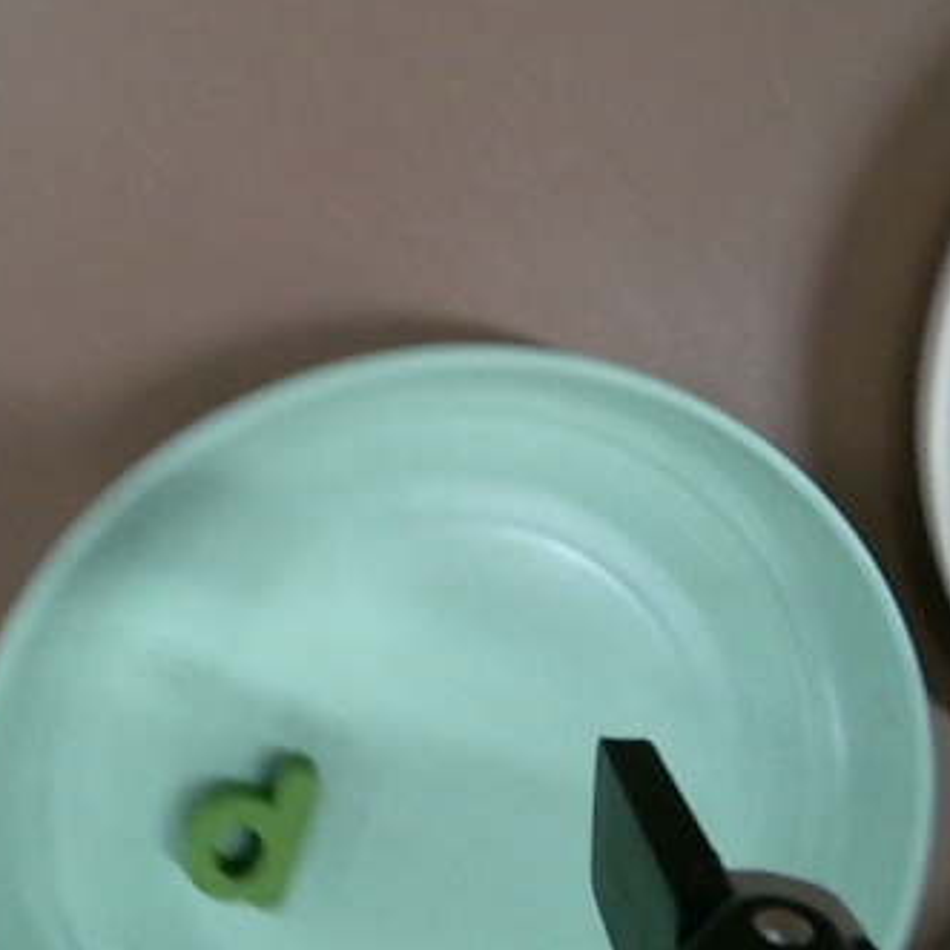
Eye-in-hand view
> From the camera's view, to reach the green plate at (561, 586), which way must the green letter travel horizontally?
Right
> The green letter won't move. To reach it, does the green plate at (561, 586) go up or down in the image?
Down
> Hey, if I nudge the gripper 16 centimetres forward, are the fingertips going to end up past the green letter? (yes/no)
Yes
